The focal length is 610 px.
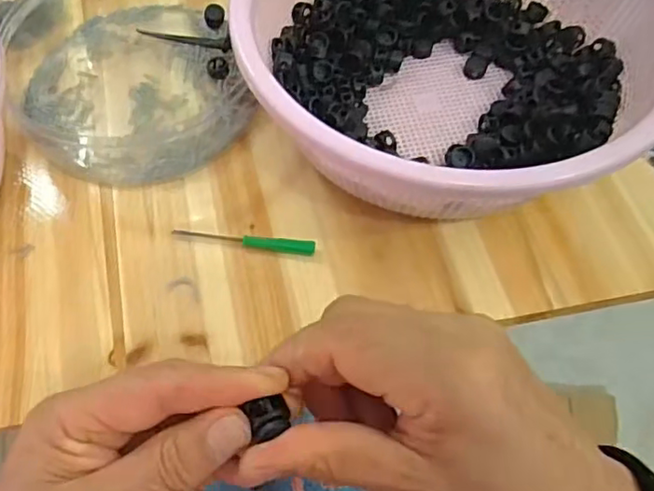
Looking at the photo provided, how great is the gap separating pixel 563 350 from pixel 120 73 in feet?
3.565

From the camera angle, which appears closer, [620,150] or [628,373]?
[620,150]

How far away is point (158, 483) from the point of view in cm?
20.3

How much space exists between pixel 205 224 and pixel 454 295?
17.5 centimetres

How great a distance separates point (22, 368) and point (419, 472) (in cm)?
27.9

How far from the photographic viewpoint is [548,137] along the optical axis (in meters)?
0.416

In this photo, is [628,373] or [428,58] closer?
[428,58]

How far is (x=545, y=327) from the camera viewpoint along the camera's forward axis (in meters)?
1.300

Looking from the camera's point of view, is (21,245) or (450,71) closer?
(21,245)

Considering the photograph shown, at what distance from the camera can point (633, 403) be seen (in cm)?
122.6

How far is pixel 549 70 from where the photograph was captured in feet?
1.540

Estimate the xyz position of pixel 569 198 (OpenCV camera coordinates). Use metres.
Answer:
(0.163, -0.033, 0.436)

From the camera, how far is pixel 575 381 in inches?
50.21

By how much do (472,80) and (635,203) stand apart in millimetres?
148

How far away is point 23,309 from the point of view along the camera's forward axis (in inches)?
15.27

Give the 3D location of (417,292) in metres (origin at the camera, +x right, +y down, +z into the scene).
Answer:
(0.057, 0.030, 0.403)

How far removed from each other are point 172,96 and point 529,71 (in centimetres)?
27.3

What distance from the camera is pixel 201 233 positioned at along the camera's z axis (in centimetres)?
41.9

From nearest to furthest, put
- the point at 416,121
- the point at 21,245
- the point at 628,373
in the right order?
1. the point at 21,245
2. the point at 416,121
3. the point at 628,373

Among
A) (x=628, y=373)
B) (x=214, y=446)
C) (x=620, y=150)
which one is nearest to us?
(x=214, y=446)

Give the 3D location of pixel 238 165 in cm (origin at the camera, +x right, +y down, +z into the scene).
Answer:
(-6.7, -5.9, 44.5)

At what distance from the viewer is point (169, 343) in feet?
1.251

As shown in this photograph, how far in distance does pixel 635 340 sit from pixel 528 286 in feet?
3.204
